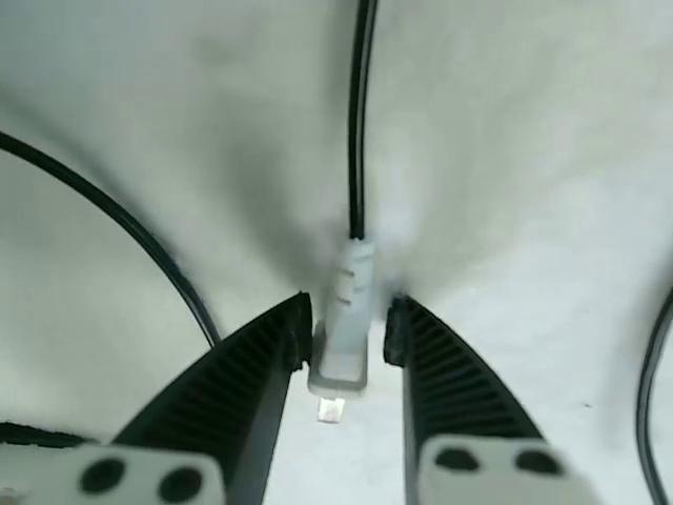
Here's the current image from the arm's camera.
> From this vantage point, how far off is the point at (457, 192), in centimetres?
10.1
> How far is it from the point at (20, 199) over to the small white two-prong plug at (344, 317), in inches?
3.3
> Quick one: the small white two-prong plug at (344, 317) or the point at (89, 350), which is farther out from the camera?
point at (89, 350)
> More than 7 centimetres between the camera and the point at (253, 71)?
yes
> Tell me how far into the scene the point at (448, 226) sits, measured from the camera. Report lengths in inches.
4.2
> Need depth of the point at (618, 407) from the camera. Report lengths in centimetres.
13.2
